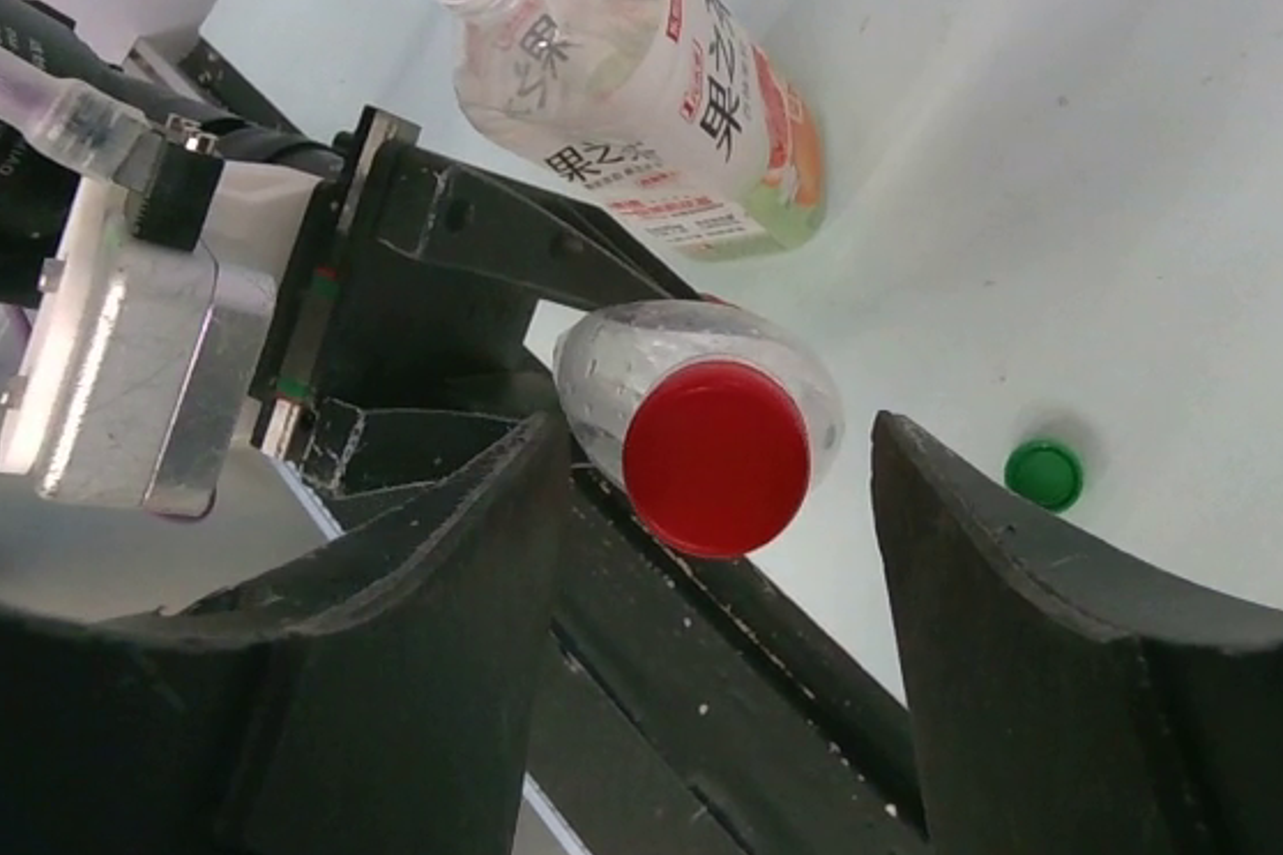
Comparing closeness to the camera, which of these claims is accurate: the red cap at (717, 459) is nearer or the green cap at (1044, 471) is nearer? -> the red cap is nearer
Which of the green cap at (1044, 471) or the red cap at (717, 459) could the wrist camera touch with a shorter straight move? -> the red cap
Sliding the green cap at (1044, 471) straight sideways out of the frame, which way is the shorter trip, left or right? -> right
